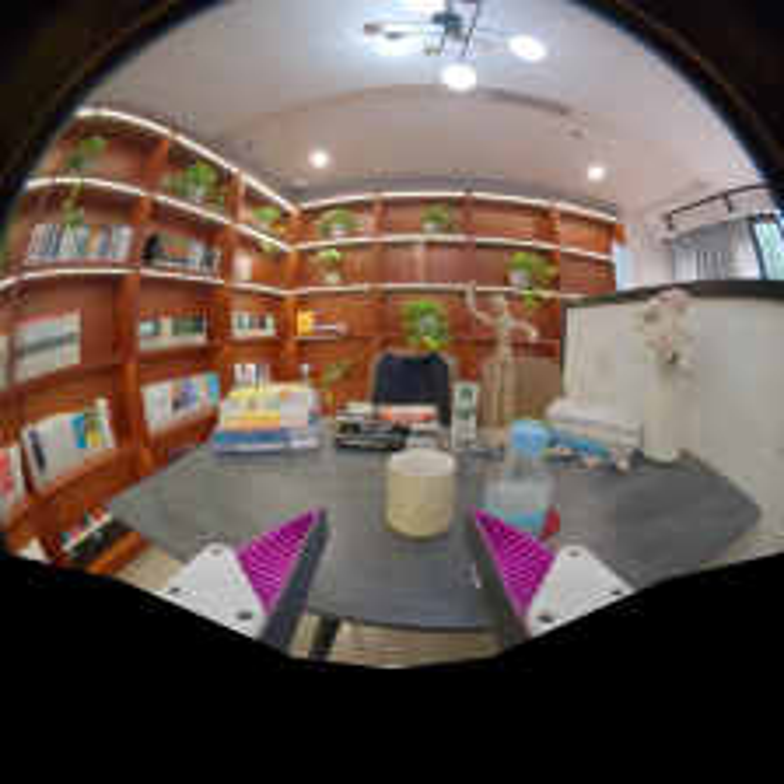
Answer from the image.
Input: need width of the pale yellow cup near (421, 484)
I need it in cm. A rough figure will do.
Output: 7 centimeters
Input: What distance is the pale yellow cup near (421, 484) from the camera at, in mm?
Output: 327 millimeters
